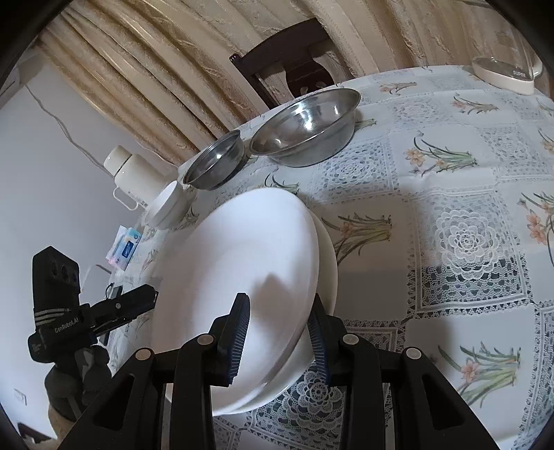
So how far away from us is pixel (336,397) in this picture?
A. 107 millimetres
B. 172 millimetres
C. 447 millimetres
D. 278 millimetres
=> A. 107 millimetres
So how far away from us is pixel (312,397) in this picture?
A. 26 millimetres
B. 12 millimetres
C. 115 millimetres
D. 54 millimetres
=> C. 115 millimetres
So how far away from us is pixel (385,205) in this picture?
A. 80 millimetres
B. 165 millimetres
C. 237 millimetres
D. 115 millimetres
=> B. 165 millimetres
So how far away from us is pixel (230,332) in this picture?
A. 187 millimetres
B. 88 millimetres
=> B. 88 millimetres
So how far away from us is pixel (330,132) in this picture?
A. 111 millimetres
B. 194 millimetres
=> B. 194 millimetres
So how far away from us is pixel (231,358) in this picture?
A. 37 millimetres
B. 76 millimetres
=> B. 76 millimetres
